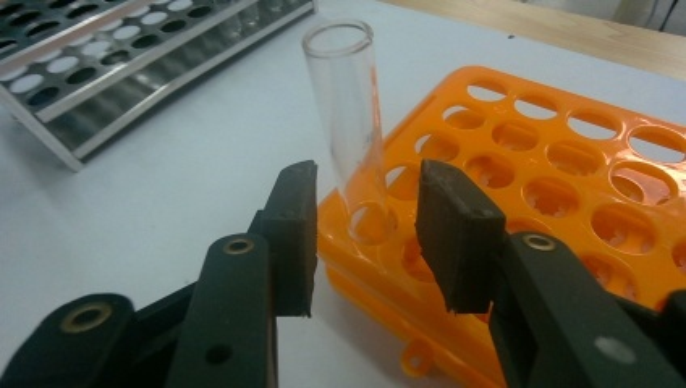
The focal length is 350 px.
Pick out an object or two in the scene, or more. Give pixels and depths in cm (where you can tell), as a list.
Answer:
- clear empty test tube [343, 104]
- orange plastic rack [567, 186]: 12.4 cm

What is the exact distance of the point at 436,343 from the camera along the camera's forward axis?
117 mm

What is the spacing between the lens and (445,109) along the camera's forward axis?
6.16 inches

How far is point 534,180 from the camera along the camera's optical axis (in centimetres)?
12.7

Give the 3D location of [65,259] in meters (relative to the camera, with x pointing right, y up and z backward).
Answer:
(-0.147, -0.035, -0.185)

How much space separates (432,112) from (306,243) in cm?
10.3

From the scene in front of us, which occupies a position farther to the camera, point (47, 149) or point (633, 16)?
point (633, 16)

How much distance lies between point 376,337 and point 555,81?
0.681 ft

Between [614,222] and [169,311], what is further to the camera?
[614,222]

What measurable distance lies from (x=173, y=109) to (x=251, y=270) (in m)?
0.234

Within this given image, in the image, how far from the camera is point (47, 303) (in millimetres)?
170

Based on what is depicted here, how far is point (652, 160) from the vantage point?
0.127m

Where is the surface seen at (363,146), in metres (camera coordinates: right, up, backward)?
(0.005, 0.012, -0.088)

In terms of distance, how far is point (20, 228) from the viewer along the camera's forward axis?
0.661 feet

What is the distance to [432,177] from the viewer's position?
8.8 cm

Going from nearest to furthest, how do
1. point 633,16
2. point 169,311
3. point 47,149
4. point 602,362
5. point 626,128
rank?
point 602,362
point 169,311
point 626,128
point 47,149
point 633,16

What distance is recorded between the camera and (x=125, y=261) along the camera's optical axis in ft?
0.593

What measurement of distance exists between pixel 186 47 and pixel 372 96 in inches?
8.97
